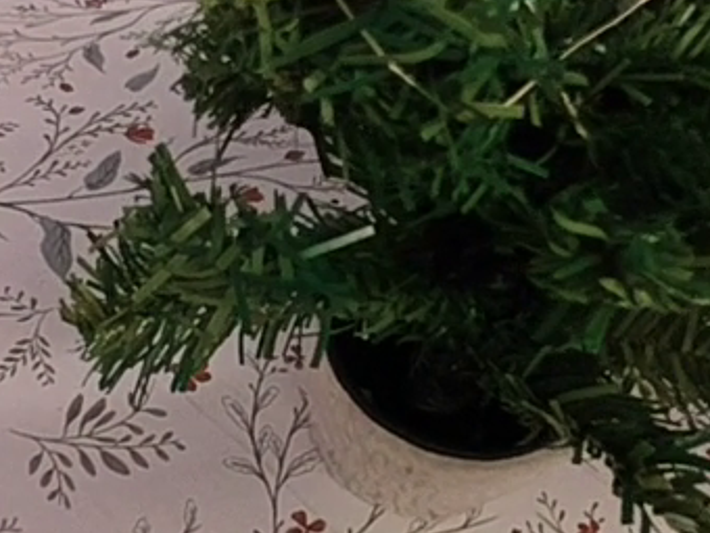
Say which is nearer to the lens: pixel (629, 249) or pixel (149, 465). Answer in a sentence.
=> Pixel (629, 249) is the nearer one.
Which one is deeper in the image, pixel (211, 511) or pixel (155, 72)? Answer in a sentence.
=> Pixel (155, 72) is the farther one.
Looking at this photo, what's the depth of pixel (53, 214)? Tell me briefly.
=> Roughly 32.4 cm.
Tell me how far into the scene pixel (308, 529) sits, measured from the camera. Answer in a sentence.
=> I'd estimate 25.2 cm.
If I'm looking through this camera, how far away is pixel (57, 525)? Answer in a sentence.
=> It's 23.3 cm away.
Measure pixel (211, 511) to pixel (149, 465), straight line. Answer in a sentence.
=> My estimate is 3.0 cm.
